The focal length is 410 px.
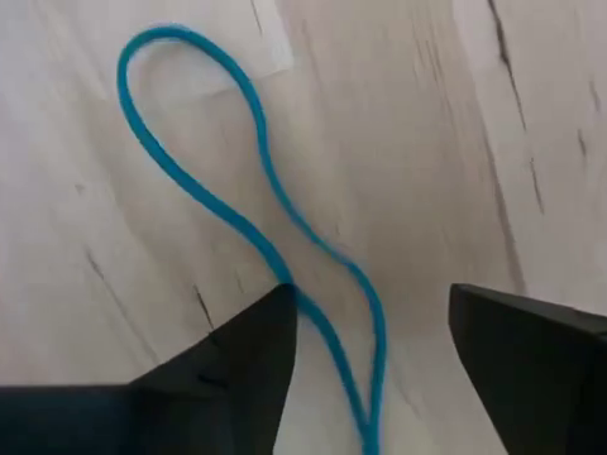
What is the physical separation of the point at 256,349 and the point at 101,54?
75 mm

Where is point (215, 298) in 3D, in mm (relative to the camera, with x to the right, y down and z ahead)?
(-22, 18, 105)

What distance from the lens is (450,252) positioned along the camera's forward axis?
11.1cm

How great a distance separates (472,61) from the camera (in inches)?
4.12

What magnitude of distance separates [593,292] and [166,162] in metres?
0.13

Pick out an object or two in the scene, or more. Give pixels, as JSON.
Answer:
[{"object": "dark teal-blue rubber band", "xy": [257, 240]}]

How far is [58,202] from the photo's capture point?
99 millimetres

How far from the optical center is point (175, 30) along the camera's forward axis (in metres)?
0.10

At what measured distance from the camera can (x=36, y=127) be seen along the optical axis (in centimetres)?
9.6

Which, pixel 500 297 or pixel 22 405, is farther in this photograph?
pixel 500 297

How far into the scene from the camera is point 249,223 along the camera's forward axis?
0.341 ft

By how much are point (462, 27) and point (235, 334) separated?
9.3cm

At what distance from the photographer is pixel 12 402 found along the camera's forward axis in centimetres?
3.6

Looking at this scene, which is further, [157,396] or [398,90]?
[398,90]

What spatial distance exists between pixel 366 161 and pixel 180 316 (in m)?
0.06

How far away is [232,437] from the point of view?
0.191 ft

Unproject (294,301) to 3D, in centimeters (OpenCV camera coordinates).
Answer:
(-0.2, 1.8, 10.0)

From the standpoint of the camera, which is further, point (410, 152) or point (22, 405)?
point (410, 152)
